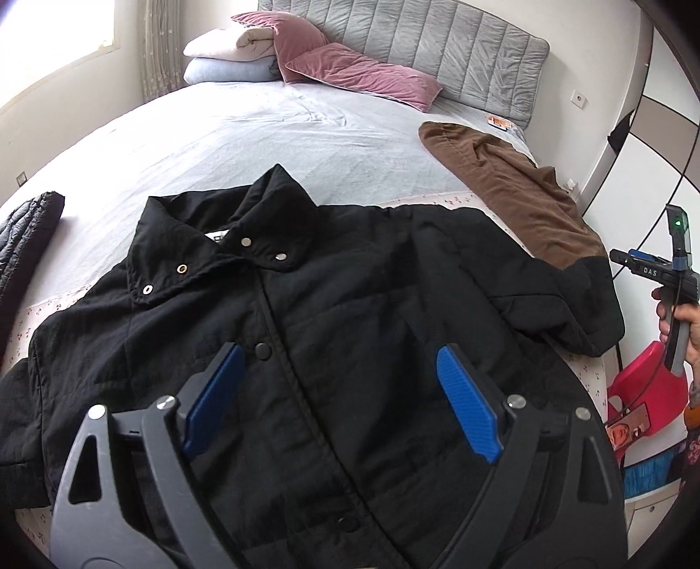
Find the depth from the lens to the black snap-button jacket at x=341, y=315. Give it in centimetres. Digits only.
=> 24.0
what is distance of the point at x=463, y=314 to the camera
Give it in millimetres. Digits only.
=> 243
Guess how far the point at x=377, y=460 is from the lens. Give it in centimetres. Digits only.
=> 17.0
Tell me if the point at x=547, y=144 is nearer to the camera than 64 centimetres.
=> No.
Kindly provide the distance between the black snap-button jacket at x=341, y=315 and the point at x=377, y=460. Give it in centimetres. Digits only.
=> 13.0
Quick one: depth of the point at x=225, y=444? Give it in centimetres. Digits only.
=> 16.4
